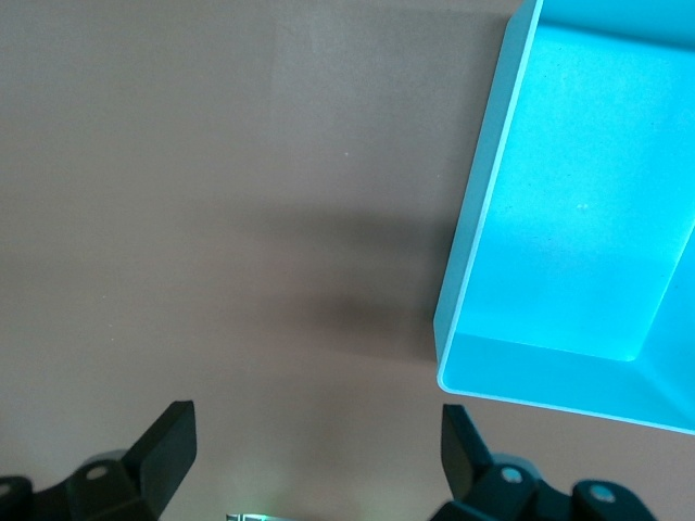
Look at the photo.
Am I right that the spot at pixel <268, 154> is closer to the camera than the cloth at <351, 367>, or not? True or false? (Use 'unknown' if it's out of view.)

unknown

When you look at this picture and think about how far things are from the camera, which would you say is nearer, the cyan bin at <475, 228> or the spot at pixel <274, 188>? (Use 'unknown' if it's out of view.)

The cyan bin at <475, 228>.

